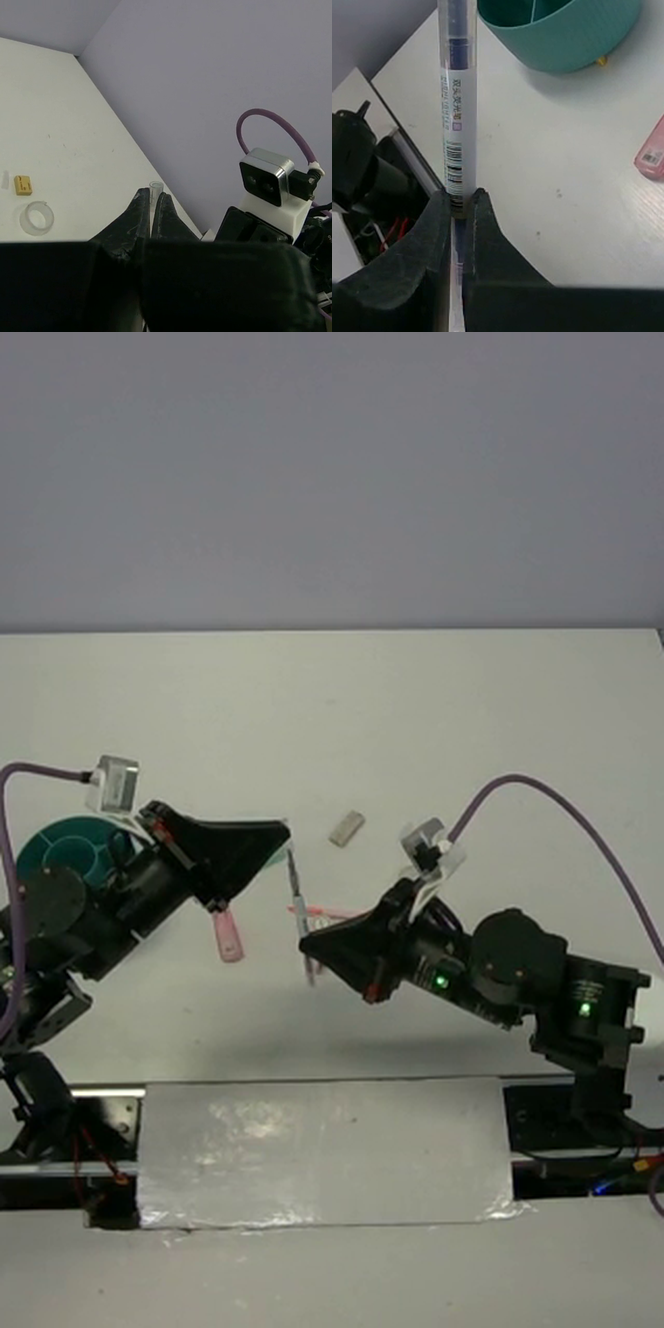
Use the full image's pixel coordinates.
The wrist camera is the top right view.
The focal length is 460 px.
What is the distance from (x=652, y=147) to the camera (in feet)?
1.22

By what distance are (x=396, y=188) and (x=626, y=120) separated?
242 mm

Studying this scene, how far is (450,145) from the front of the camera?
0.435 ft

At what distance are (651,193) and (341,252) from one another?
36.6 centimetres

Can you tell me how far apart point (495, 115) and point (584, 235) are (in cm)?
18.2

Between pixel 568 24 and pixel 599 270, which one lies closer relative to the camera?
pixel 599 270

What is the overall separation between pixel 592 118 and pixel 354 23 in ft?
1.41

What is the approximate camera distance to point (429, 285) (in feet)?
0.25

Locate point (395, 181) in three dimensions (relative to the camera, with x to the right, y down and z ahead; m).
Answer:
(-0.109, 0.017, 0.485)

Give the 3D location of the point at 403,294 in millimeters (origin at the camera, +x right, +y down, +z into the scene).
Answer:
(-14, 20, 70)

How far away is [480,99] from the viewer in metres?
0.53

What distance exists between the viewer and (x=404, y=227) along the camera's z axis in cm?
49.0

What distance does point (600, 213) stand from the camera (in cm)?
38.6

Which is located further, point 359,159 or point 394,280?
point 359,159

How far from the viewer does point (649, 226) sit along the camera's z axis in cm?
35.9

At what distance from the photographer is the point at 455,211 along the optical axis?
0.12m

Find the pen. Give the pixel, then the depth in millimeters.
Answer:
(456,67), 123 millimeters

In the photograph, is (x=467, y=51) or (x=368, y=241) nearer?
(x=467, y=51)

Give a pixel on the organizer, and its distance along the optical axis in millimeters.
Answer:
[575, 13], 384 millimeters
